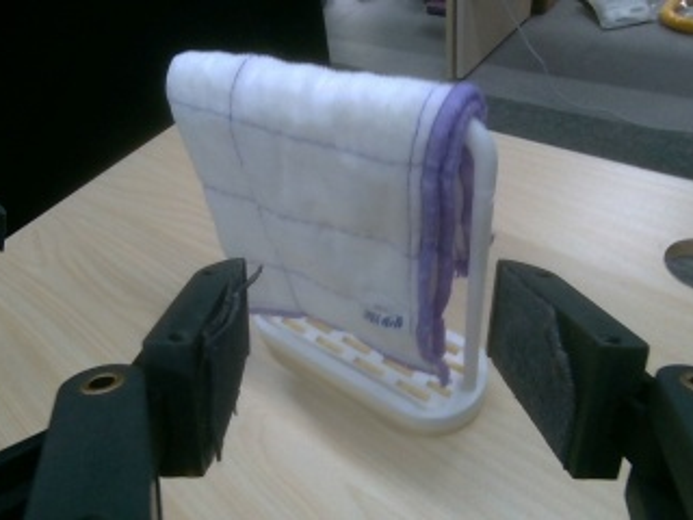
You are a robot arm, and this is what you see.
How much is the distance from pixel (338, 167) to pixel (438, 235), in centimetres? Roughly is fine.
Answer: approximately 5 cm
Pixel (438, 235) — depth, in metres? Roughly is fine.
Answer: approximately 0.18 m
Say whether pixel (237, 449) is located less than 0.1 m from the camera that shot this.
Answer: no
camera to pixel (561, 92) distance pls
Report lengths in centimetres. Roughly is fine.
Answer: approximately 158 cm
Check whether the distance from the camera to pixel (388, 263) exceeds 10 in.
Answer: no
